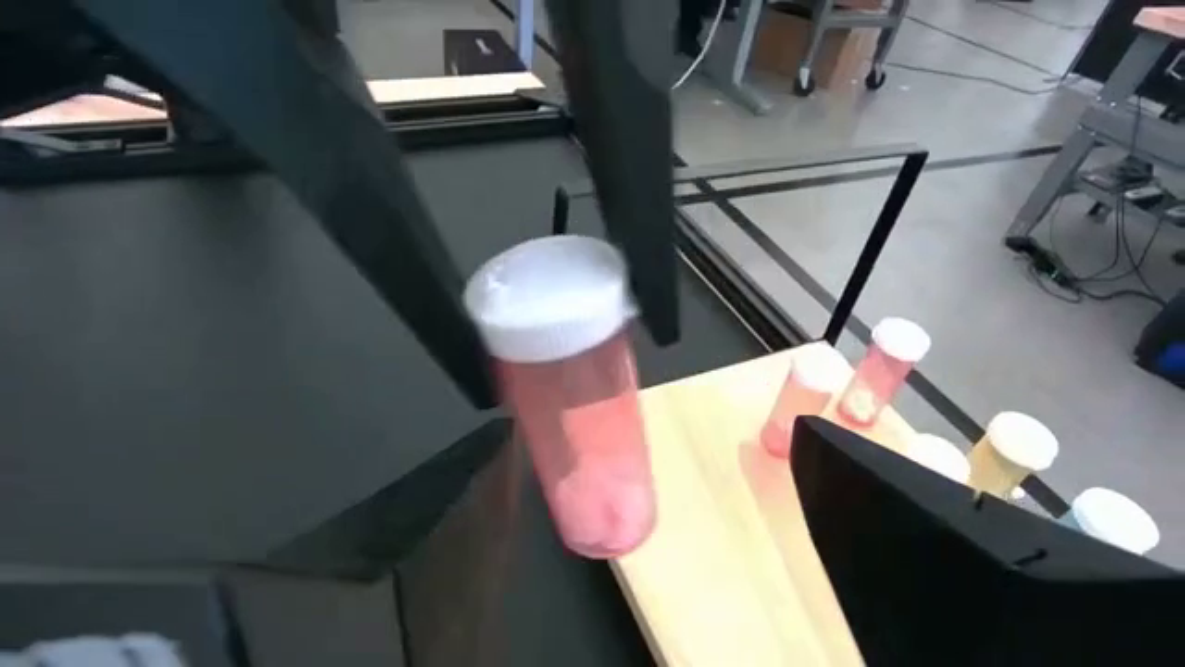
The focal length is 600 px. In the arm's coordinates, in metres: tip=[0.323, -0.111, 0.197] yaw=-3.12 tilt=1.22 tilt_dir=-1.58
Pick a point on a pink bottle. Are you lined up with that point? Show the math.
Pink bottle: at (578, 436)
Where the gripper would land, going straight down: (652, 438)
Offset right in the image ≈ -0.014 m
Offset up in the image ≈ -0.006 m
Image right, in the arm's axes = (cos(yaw), sin(yaw)) = (cos(-3.12), sin(-3.12)) = (-1.000, -0.022)
Image up, in the arm's axes = (-sin(yaw), cos(yaw)) = (0.022, -1.000)
Move = offset right × image right + offset up × image up = -0.014 × (-1.000, -0.022) + (-0.006) × (0.022, -1.000) = (0.014, 0.006) m
Target = tip + move = (0.323, -0.111) + (0.014, 0.006) = (0.337, -0.105) m
Distance to move = √(0.014² + 0.006²) = 0.015 m
Lined up (within 0.02 m)? 0.015 < 0.02, so yes
